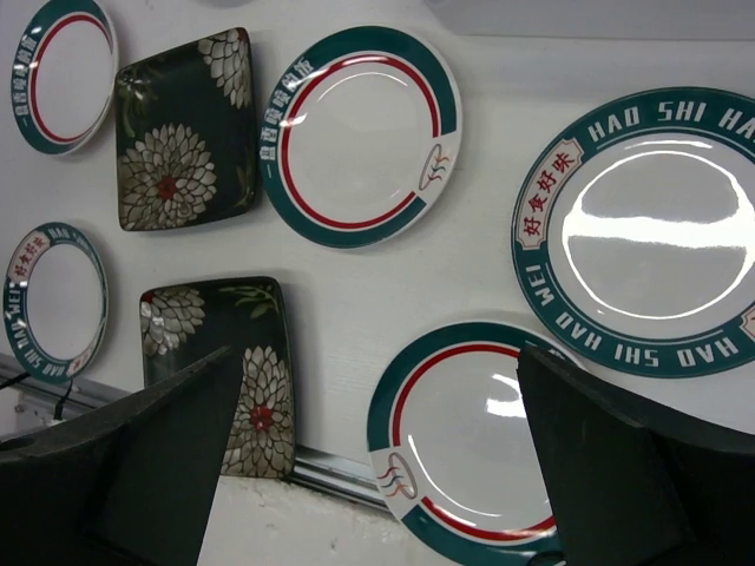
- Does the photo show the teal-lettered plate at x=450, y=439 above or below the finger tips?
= below
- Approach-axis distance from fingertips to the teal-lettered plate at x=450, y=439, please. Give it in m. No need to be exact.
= 0.08
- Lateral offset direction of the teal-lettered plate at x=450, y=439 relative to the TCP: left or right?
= right
